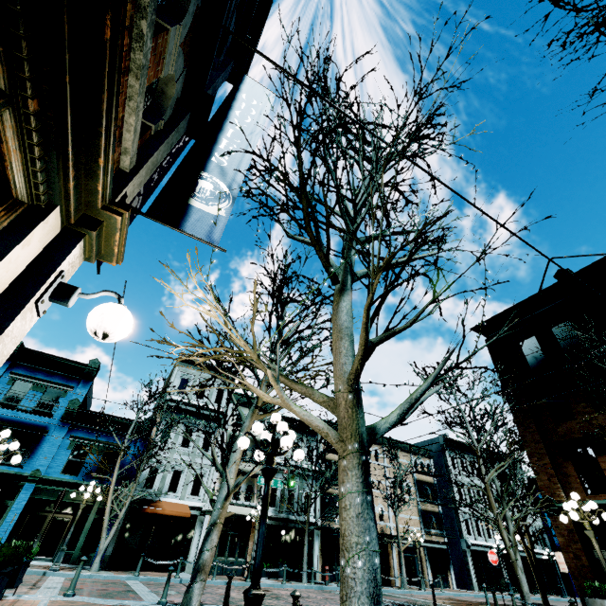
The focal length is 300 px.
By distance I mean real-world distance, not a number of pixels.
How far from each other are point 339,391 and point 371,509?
1.06 metres

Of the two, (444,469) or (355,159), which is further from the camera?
(444,469)

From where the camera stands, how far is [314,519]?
80.9 feet

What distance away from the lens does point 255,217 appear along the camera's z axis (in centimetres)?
435

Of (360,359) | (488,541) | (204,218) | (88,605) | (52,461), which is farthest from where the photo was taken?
(488,541)

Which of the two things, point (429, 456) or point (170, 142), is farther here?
point (429, 456)

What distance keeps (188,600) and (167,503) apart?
708 inches

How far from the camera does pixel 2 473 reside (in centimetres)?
1733

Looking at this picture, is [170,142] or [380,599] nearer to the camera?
[380,599]

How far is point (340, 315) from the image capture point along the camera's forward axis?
3822 millimetres

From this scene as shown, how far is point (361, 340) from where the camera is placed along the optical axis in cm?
306

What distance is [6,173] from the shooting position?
186 centimetres

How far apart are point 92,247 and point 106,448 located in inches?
941

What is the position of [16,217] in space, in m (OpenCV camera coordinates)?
(-1.90, -0.57, 2.01)

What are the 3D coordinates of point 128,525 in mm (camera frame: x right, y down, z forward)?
(-11054, 14049, 19172)

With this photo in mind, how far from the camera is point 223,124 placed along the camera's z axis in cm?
479

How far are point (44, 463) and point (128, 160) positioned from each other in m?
23.8

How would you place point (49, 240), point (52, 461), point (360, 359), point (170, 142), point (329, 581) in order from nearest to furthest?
point (49, 240) → point (360, 359) → point (170, 142) → point (52, 461) → point (329, 581)

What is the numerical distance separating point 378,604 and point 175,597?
13.3 m

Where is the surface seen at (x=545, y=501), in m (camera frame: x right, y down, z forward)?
(11.12, 9.08, 13.88)

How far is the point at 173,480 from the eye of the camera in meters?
21.7

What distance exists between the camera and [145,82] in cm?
257

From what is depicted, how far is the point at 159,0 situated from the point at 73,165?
6.69ft
